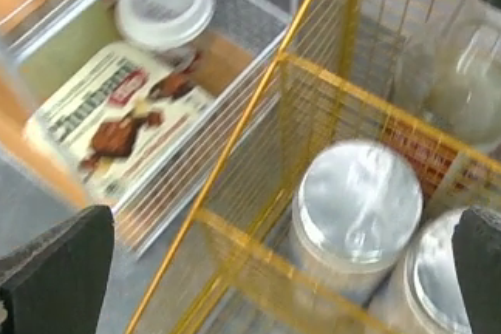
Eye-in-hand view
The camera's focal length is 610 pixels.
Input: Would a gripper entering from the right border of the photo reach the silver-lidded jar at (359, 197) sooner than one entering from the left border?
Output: Yes.
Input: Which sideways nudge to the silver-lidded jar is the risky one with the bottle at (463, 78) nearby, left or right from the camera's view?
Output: Right.
